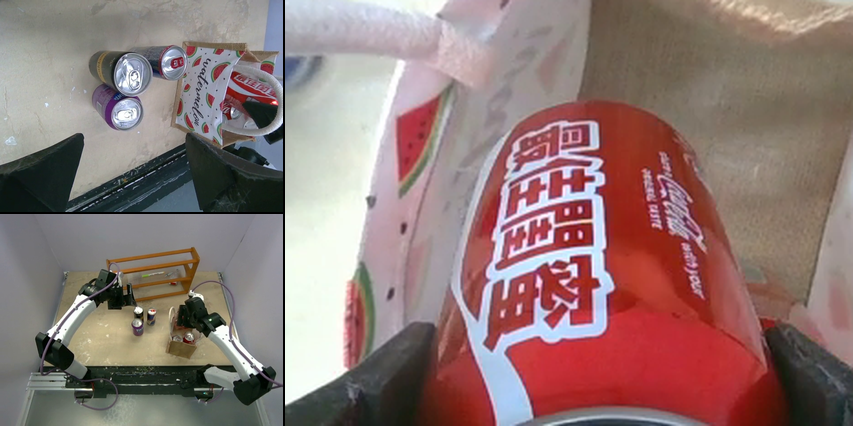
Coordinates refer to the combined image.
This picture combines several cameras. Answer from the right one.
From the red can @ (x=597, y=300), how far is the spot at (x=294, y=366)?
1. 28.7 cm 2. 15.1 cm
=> 1. 28.7 cm
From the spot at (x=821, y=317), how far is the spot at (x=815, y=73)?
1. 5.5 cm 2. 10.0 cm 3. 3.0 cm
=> 2. 10.0 cm
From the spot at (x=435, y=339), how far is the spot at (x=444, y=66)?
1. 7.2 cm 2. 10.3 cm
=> 1. 7.2 cm
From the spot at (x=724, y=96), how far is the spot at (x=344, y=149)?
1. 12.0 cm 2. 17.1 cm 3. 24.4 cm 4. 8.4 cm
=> 2. 17.1 cm
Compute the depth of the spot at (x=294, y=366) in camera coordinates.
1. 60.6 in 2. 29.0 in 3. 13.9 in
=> 3. 13.9 in
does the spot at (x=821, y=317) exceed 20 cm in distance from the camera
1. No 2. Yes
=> 2. Yes
